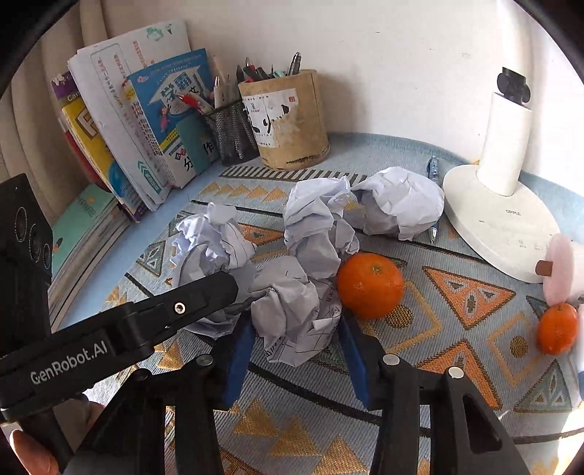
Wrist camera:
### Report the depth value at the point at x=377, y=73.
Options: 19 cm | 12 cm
19 cm

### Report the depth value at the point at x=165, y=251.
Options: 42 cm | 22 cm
22 cm

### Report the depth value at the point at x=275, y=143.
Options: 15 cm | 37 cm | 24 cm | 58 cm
24 cm

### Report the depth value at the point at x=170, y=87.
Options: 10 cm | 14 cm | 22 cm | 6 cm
22 cm

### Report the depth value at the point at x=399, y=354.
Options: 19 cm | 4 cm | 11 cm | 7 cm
11 cm

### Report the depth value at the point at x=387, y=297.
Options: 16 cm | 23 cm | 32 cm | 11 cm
11 cm

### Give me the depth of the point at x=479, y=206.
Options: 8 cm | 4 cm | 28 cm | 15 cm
15 cm

